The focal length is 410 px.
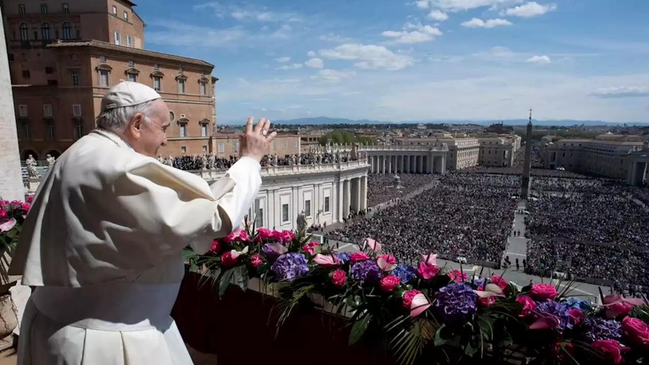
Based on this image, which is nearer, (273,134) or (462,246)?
(273,134)

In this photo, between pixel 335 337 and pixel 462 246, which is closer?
pixel 335 337

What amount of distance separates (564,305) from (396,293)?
115 centimetres

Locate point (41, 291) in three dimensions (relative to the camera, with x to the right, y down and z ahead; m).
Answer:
(-1.46, 0.56, 2.12)

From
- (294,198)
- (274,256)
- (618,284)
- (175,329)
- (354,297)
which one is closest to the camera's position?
(175,329)

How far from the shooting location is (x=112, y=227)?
179 centimetres

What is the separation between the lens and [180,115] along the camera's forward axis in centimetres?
3272

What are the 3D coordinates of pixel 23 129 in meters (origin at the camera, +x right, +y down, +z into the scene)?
(-20.19, -3.55, 27.55)

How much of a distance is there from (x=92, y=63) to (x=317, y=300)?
94.3 feet

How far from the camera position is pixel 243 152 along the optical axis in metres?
2.46

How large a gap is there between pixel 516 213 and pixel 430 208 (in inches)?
387

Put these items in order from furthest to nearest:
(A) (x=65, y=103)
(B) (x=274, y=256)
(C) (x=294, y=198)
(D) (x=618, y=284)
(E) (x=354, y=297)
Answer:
(C) (x=294, y=198)
(A) (x=65, y=103)
(D) (x=618, y=284)
(B) (x=274, y=256)
(E) (x=354, y=297)

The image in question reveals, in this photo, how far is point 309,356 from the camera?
3.74 meters

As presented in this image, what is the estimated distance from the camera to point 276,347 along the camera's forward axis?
3953 mm

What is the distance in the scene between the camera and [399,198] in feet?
174

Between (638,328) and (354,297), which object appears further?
(354,297)

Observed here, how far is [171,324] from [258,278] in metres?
1.64

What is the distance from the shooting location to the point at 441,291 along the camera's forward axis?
295 cm

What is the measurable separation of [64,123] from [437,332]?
3108cm

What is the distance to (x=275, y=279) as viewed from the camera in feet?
12.4

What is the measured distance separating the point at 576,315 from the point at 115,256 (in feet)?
9.49

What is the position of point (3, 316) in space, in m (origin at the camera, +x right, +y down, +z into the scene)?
(-4.18, 1.75, 5.35)

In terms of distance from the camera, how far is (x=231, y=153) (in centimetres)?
3841
